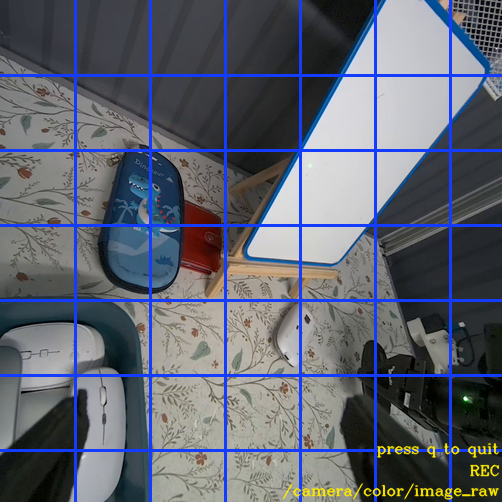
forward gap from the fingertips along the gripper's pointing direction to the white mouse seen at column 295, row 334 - 0.28 m
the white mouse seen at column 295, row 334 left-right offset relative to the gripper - right 0.14 m
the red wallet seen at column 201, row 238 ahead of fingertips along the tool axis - 0.34 m
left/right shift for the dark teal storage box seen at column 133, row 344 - left 0.08 m
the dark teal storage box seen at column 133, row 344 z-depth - 0.28 m
